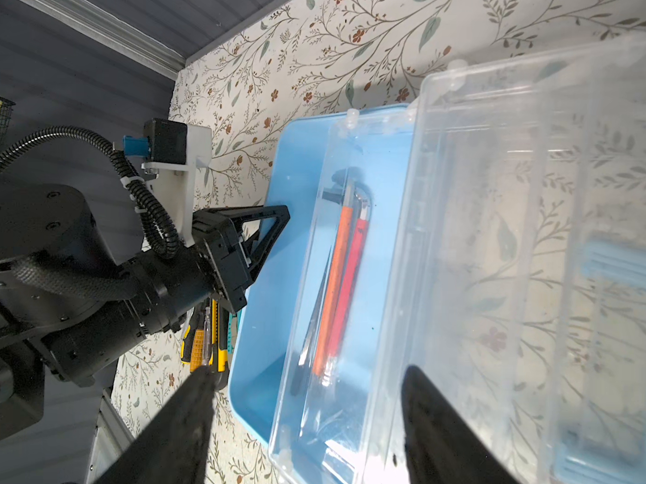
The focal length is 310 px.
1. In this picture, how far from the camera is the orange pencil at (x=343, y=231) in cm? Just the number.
31.3
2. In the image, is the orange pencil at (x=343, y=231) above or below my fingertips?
above
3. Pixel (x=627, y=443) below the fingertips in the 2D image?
yes
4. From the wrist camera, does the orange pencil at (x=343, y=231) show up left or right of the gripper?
right
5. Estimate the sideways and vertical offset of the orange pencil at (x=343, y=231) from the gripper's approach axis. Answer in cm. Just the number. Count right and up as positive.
(3.9, -7.5)
